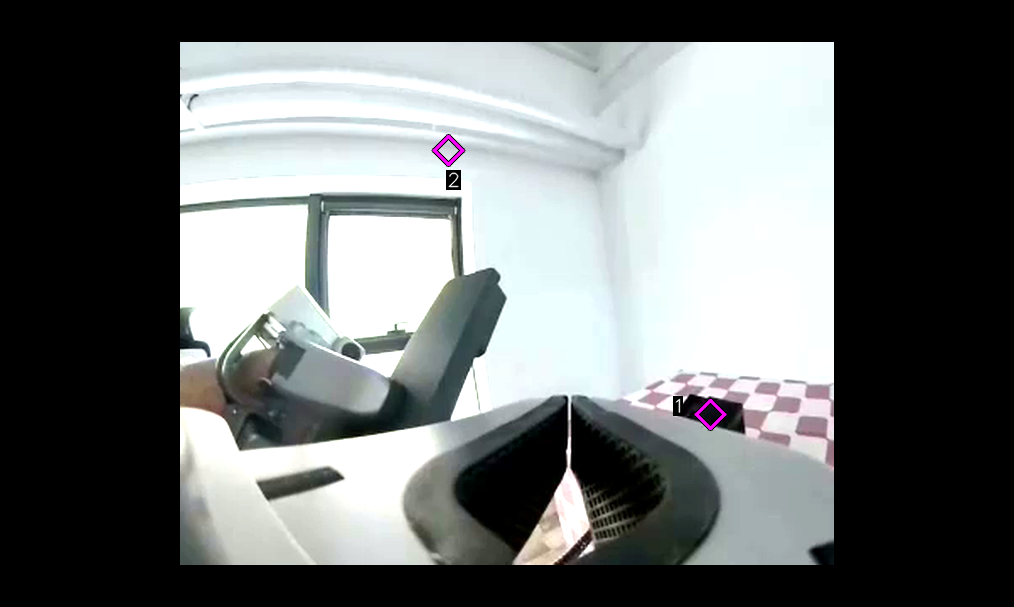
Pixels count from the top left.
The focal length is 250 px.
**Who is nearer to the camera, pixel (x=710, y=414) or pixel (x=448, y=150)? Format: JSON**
{"result": "pixel (x=710, y=414)"}

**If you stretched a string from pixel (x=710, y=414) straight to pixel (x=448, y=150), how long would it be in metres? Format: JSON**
{"result_m": 1.78}

